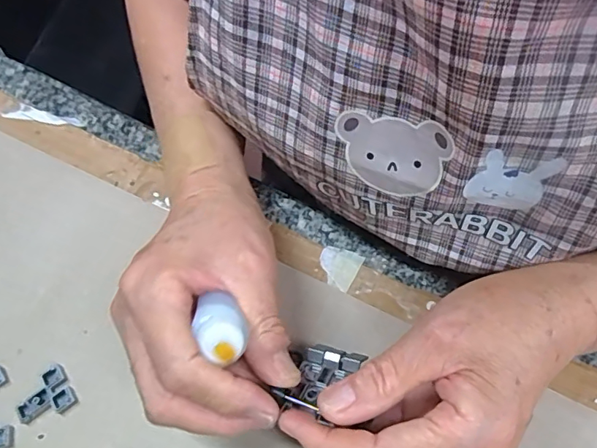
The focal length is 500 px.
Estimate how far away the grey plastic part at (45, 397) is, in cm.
27.9
